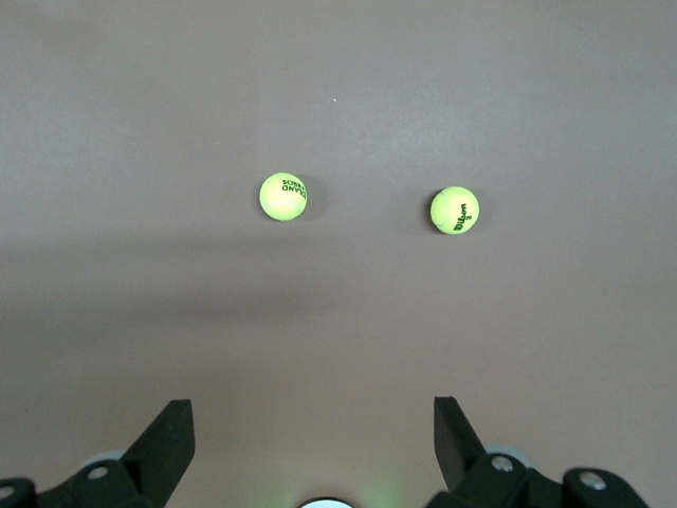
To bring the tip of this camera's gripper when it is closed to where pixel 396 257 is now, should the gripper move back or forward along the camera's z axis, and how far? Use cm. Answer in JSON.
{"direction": "forward", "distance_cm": 47.6}

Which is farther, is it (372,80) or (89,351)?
(89,351)

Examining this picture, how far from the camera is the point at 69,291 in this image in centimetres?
63.8

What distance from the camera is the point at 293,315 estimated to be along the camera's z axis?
0.654m

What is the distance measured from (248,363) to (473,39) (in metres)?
0.599

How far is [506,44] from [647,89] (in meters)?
0.223

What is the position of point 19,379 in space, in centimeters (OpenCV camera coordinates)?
(-52.8, 20.3, 66.5)

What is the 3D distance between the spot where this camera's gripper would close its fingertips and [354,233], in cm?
47.8

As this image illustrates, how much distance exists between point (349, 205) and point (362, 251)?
7.3 centimetres

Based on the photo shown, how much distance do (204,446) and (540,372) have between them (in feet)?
1.909

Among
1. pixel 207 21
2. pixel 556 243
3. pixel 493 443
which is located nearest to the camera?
pixel 207 21

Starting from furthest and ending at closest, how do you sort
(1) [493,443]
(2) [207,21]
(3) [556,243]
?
(1) [493,443]
(3) [556,243]
(2) [207,21]

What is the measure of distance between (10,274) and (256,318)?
387 mm

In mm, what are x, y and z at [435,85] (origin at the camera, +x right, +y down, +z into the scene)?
(137, -247, 592)

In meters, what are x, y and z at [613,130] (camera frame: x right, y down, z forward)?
(0.408, -0.187, 0.608)

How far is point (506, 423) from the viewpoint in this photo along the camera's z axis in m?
0.699

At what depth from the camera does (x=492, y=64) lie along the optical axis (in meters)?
0.587

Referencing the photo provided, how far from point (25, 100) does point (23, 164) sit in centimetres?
9.2

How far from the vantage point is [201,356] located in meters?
0.664

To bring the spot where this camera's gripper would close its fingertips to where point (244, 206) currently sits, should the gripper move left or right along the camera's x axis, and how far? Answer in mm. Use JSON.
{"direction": "left", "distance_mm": 135}

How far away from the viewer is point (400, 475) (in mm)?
717

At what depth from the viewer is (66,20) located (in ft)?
1.841

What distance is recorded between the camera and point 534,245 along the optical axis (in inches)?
25.19

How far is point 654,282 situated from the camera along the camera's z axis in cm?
65.5

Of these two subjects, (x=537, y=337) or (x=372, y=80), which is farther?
(x=537, y=337)

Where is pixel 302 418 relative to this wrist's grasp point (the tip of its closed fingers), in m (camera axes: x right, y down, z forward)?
(-0.055, 0.215, 0.526)
